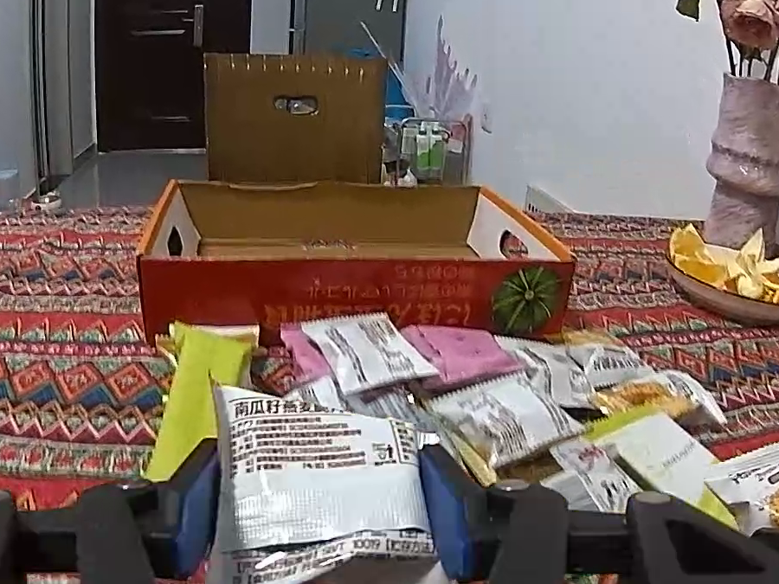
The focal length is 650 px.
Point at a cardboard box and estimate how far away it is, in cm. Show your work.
Position in the image: (284, 118)
Edges: (206, 118), (383, 118)
Span in the image = 383 - 206 = 177 px
True span: about 37.5 cm
Depth = focal length * true span / span in the image = 650 * 37.5 / 177 = 137.7 cm
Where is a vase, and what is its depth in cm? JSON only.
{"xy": [755, 149], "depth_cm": 67.1}
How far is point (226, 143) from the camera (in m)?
1.31
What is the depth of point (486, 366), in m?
0.41
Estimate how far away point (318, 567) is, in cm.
12.0
